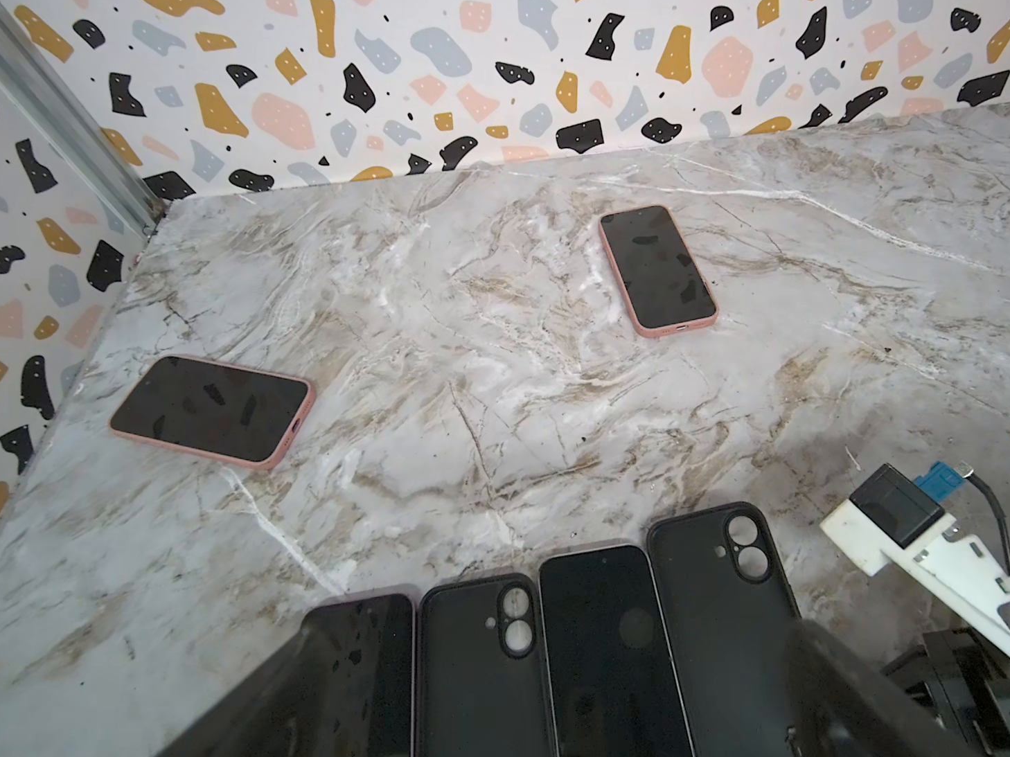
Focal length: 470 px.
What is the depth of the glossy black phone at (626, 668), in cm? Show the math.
Physical size: about 7.0 cm
Opposite edges: (550, 679), (672, 662)
Size in pixels = sqrt((672 - 550)^2 + (679 - 662)^2) = 123 px
Distance = focal length * physical size / size in pixels = 470 * 7.0 / 123 = 26.7 cm
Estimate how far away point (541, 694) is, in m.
0.26
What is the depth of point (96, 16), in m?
0.43
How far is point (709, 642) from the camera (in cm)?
27.3
